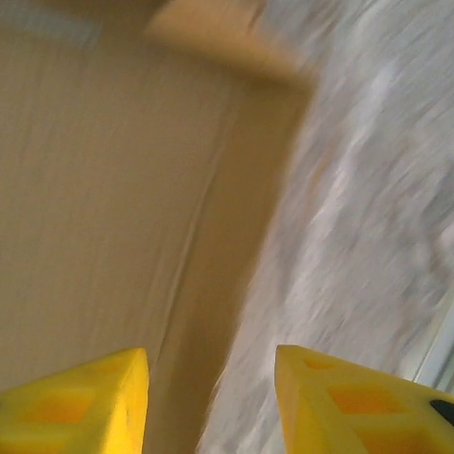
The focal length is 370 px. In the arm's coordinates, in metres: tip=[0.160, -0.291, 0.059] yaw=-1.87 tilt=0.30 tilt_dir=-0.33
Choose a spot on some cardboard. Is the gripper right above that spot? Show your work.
Cardboard: at (87, 194)
Where the gripper would land: (208, 303)
Gap right in the image ≈ -0.043 m
Gap up in the image ≈ 0.041 m
Image right, in the arm's axes = (cos(yaw), sin(yaw)) = (cos(-1.87), sin(-1.87)) = (-0.295, -0.956)
Image up, in the arm's axes = (-sin(yaw), cos(yaw)) = (0.956, -0.295)
Move = gap right × image right + gap up × image up = -0.043 × (-0.295, -0.956) + 0.041 × (0.956, -0.295) = (0.052, 0.029) m
New position = tip + move = (0.160, -0.291) + (0.052, 0.029) = (0.212, -0.262) m
Length of the move = √(0.052² + 0.029²) = 0.060 m
Lined up (within 0.02 m)? 0.060 ≥ 0.02, so no
